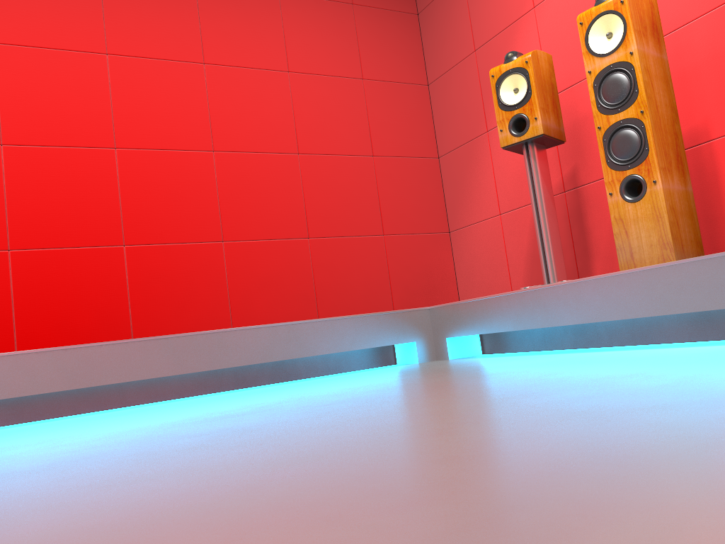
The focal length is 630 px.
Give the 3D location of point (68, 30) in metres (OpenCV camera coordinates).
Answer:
(-1.48, -1.21, 3.15)

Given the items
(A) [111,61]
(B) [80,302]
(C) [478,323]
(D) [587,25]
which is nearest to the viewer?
(D) [587,25]

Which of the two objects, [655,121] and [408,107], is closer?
[655,121]

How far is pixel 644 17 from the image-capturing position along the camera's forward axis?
2267 mm

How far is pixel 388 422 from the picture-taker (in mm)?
1073

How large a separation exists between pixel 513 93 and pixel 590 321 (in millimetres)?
1137

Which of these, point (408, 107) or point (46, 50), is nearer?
point (46, 50)

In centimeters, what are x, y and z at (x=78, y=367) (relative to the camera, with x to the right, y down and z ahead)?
(-100, 34, 221)

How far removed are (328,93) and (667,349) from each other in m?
2.60

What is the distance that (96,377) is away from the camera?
7.34 feet

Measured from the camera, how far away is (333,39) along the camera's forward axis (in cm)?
388

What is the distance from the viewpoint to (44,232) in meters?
2.95

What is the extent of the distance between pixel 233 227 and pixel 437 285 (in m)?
1.34

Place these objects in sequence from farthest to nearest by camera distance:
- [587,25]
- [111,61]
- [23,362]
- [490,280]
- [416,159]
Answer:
[416,159], [490,280], [111,61], [587,25], [23,362]

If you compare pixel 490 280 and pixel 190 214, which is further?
pixel 490 280

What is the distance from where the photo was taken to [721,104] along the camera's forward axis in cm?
248

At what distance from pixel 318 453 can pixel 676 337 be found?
1627mm

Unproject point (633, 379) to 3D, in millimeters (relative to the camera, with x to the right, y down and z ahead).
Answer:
(532, 211, 1234)

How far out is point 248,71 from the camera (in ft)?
11.7

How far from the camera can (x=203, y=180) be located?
3.36 m

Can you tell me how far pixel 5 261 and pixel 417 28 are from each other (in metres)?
2.88

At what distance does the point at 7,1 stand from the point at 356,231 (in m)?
2.12

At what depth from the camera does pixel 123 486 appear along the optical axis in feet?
2.62
